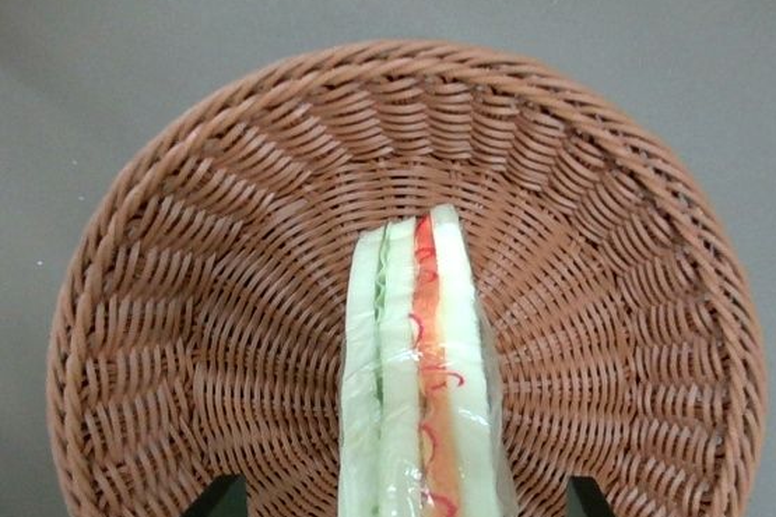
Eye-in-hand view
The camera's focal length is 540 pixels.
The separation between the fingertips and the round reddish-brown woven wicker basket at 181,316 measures 157 millimeters.
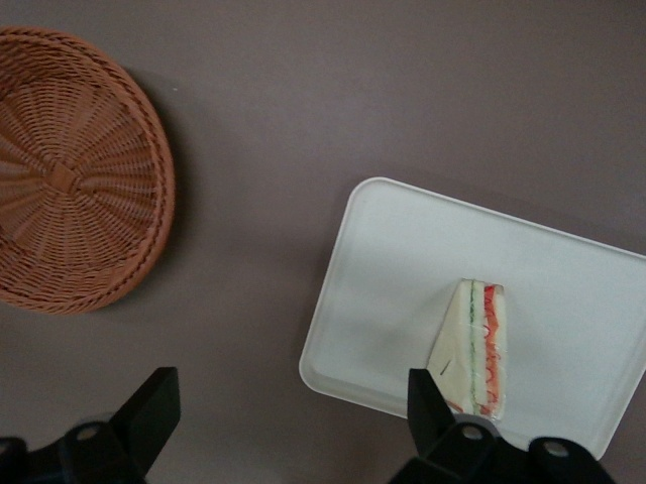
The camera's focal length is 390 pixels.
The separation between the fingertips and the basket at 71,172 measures 415 millimeters.
